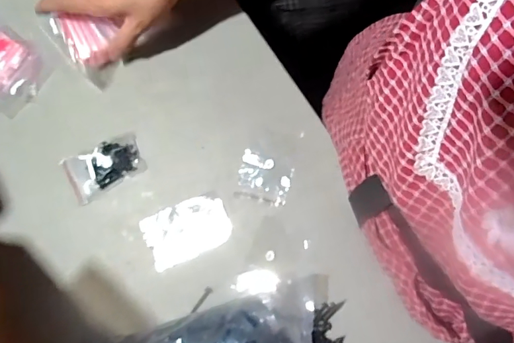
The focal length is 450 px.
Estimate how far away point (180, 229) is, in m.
0.50
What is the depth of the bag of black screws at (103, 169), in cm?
51.0
